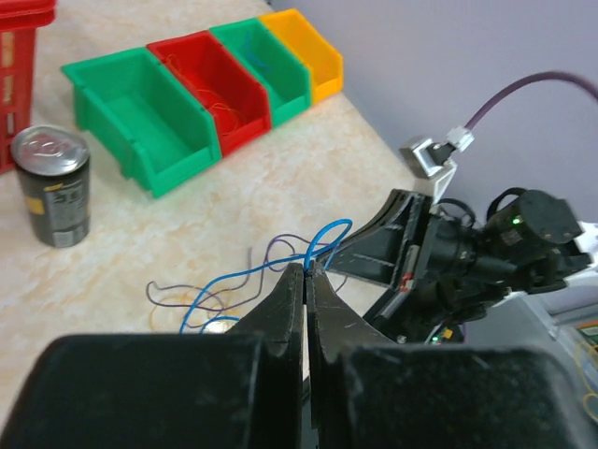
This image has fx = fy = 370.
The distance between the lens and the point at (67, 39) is 54.4 centimeters.
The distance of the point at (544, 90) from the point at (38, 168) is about 75.0 centimeters.
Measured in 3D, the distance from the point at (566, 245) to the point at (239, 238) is 40.1 centimeters.
